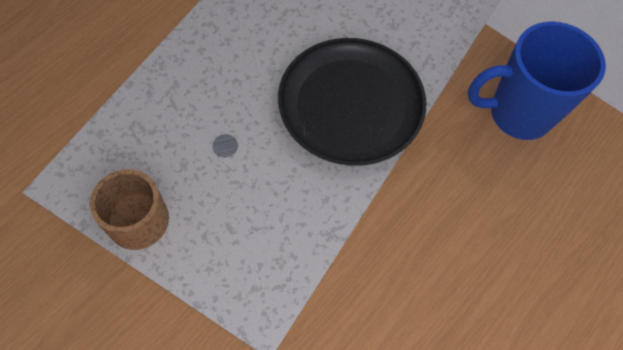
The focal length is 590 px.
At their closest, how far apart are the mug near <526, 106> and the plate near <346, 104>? 1.6 in
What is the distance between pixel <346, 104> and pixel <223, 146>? 5.0 in
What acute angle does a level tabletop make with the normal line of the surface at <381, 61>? 65 deg
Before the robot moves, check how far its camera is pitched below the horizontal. 65 deg
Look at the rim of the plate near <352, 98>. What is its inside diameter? 5.5 in
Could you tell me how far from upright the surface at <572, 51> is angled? 4 deg
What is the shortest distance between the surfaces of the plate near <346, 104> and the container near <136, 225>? 5.2 in
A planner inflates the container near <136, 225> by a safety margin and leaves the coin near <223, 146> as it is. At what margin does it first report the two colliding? 2.6 in
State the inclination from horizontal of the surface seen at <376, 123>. 0 deg
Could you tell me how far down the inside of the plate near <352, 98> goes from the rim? 0.5 in
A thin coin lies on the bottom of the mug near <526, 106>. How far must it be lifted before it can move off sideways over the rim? 3.5 in
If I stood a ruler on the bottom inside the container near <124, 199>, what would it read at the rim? 1.7 in
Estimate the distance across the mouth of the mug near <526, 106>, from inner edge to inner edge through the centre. 2.7 in
